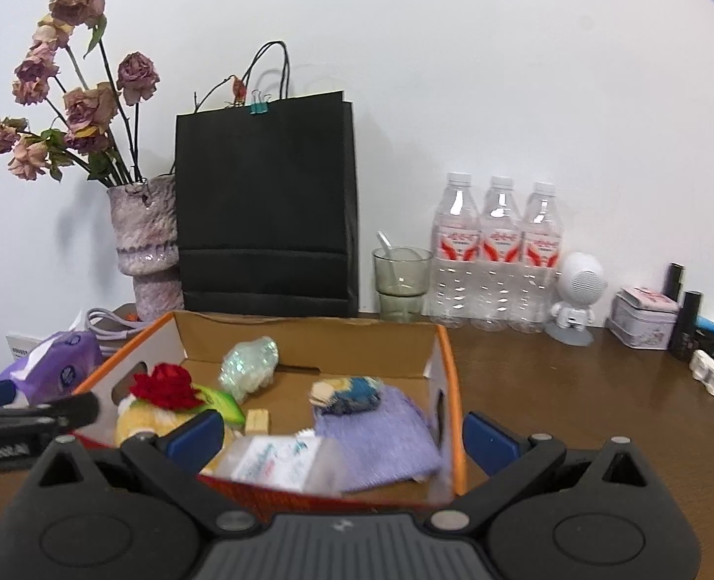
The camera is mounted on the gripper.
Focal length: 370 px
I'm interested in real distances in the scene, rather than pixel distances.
Between point (380, 292) and point (205, 200), the distance is twenty-eight centimetres.
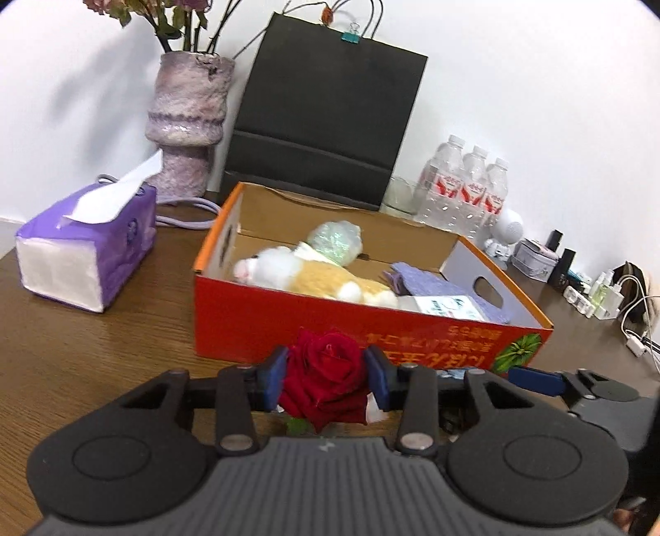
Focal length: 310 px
Between point (371, 27) and point (299, 236), the distance is forty-two centimetres.
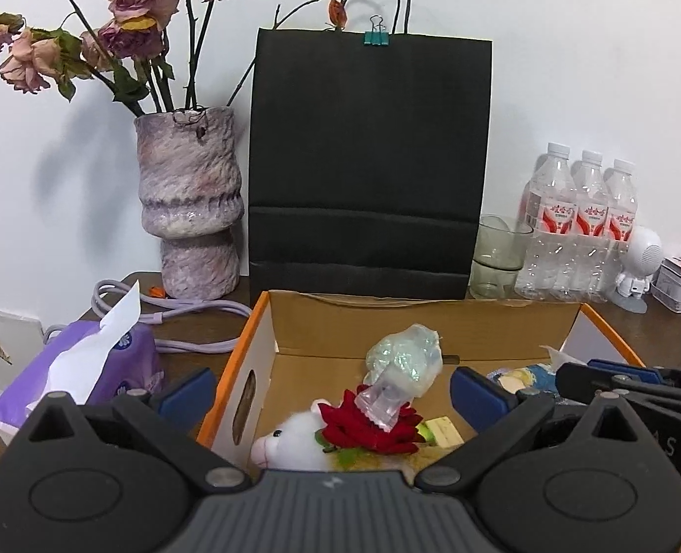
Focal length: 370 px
Between point (585, 242) and point (60, 409), the distance is fifty-eight centimetres.
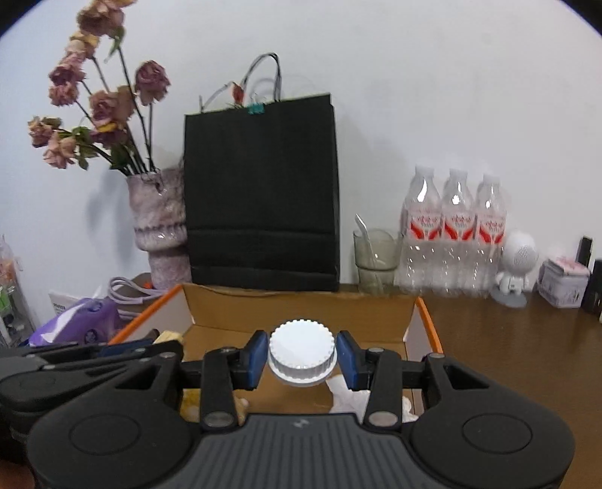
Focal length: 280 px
Between point (286, 257) and point (118, 327), the distance is twenty-eight centimetres.
